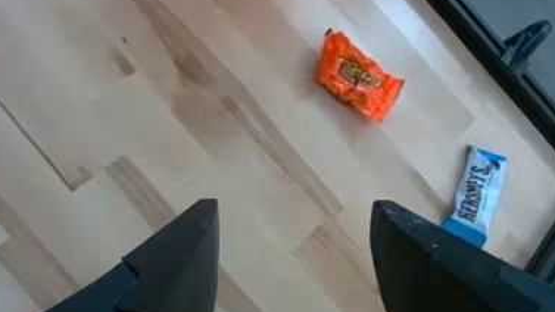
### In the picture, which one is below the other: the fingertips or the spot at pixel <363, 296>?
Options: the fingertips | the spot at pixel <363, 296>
the spot at pixel <363, 296>

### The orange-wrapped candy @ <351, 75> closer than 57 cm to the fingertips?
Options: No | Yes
Yes

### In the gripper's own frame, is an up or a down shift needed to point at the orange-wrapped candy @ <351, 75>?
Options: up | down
down

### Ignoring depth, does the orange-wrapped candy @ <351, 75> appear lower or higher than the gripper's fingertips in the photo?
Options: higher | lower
higher

